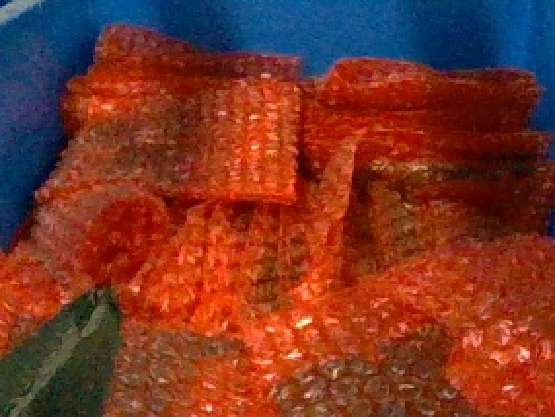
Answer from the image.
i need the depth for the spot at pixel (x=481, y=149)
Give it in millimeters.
Close to 451mm.

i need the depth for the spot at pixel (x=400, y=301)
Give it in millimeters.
Close to 306mm.

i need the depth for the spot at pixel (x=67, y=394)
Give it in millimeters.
Close to 89mm.

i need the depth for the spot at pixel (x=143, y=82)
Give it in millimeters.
Close to 504mm.

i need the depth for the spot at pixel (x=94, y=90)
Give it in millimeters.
Close to 498mm.

